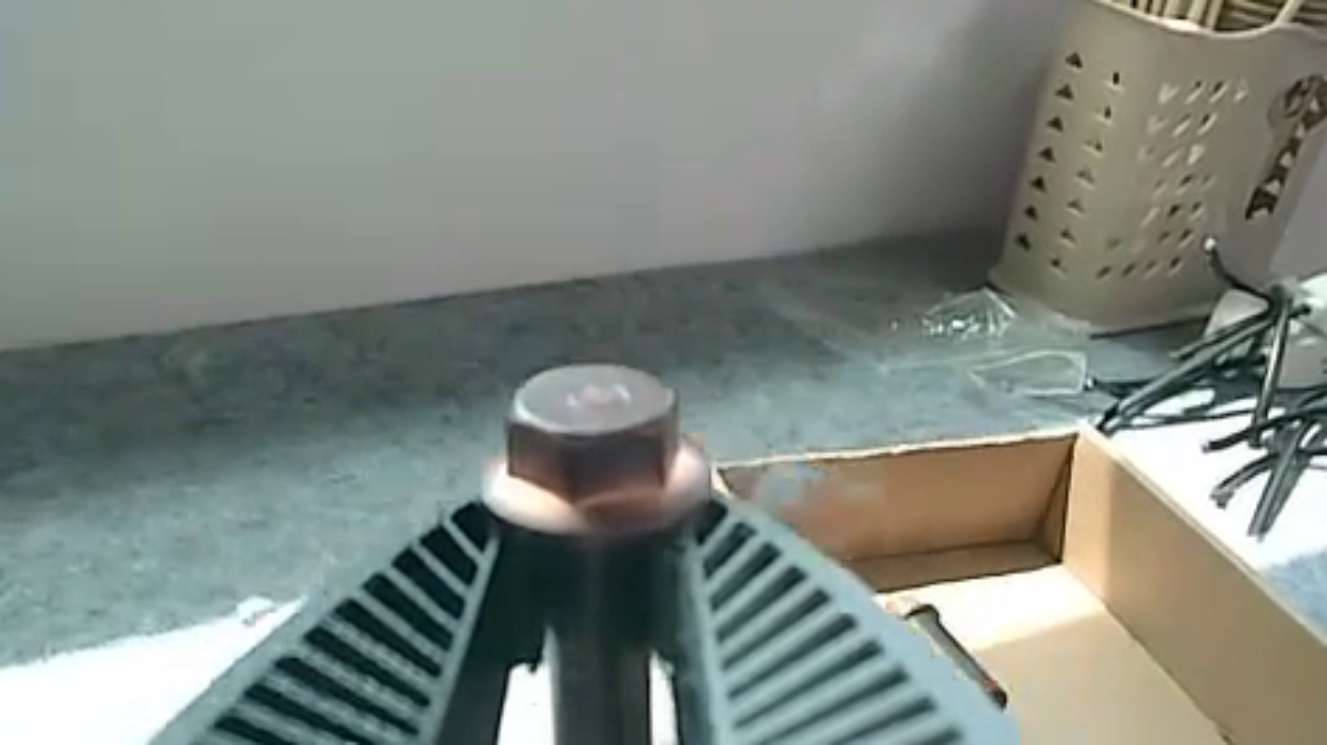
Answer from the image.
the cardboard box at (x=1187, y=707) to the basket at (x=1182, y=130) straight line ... 11.3 inches
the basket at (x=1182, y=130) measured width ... 5.6 inches
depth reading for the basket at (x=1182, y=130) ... 22.9 inches
